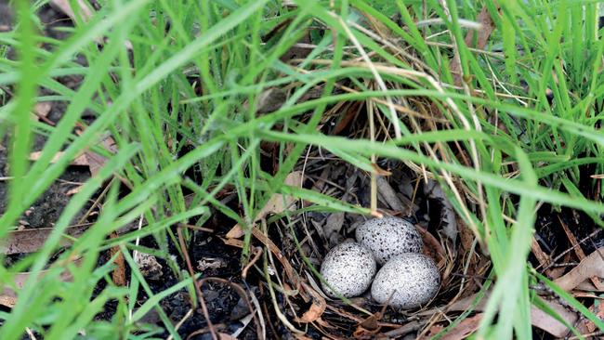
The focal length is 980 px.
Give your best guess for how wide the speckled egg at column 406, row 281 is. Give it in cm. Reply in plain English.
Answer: 2.0 cm
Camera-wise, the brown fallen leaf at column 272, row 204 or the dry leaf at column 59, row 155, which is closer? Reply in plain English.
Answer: The brown fallen leaf is nearer the lens.
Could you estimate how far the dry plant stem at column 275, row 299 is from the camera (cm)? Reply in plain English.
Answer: That's 33.8 cm.
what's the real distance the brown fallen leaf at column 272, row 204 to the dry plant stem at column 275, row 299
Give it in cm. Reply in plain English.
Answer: I'd say 3.9 cm.
